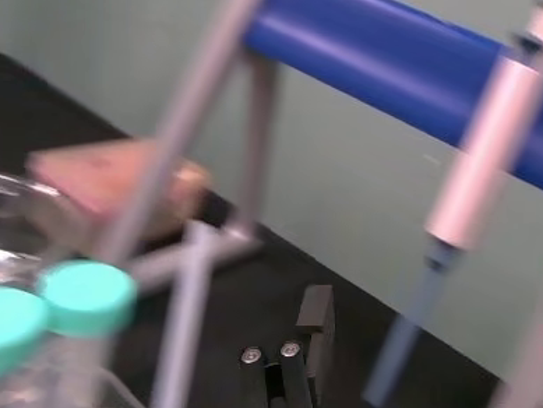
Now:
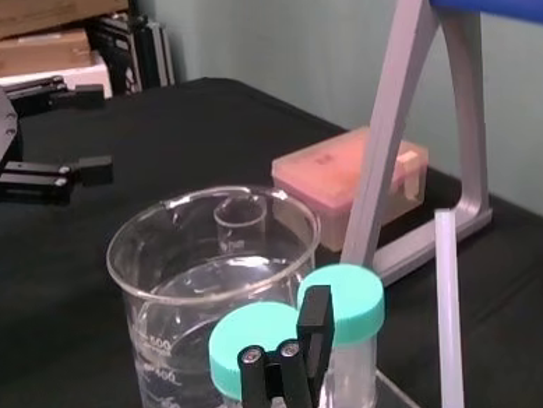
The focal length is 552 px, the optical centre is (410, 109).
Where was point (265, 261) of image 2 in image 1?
[8, 255]
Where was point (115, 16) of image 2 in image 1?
out of view
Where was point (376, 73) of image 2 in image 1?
[176, 86]
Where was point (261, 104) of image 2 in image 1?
[37, 90]
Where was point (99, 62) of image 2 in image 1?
out of view
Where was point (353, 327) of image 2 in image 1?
[94, 319]
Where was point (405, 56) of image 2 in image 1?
[206, 83]
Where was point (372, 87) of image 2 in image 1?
[169, 99]
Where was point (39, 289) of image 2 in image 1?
out of view
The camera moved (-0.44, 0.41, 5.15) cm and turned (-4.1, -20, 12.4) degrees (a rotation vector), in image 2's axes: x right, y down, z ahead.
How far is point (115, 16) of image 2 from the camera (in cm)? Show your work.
Match in image 1: out of view, so can't triangulate
Estimated depth ≈ 168.7 cm
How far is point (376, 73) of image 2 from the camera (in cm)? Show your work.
Match in image 1: (176, 86)
Lens distortion: small
Without the rotation = (176, 86) rotated by (4.1, 20, -12.4) degrees = (376, 77)
Parallax in y = 77 − 73 = 4 px, too small to triangulate
Estimated depth ≈ 104.5 cm
